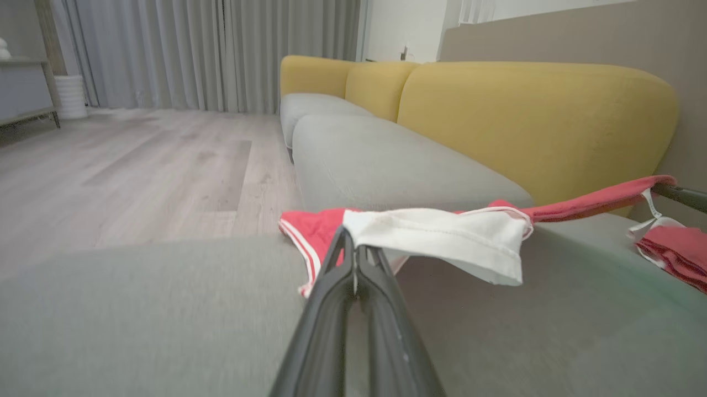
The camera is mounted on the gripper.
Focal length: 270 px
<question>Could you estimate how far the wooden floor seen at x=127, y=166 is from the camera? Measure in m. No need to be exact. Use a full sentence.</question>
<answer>Relative to the camera, the wooden floor seen at x=127, y=166 sits at a depth of 1.4 metres.</answer>
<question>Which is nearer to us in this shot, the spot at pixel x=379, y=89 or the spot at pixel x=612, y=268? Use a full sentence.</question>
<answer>Between the spot at pixel x=379, y=89 and the spot at pixel x=612, y=268, the one more in the foreground is the spot at pixel x=612, y=268.</answer>
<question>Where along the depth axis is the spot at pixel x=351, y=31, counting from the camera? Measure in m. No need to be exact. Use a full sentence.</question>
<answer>Looking through the camera, the spot at pixel x=351, y=31 is about 3.2 metres away.</answer>
